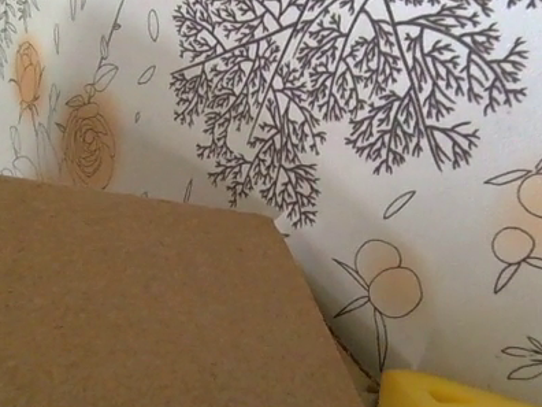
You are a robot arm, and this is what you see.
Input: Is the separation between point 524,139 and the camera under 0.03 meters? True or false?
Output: false
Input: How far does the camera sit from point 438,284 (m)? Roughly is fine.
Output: 0.09
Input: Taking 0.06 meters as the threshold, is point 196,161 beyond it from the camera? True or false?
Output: true
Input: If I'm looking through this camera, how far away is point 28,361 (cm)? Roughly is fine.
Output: 6
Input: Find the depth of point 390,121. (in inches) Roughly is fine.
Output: 4
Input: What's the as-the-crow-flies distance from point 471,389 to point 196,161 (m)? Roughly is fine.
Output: 0.08
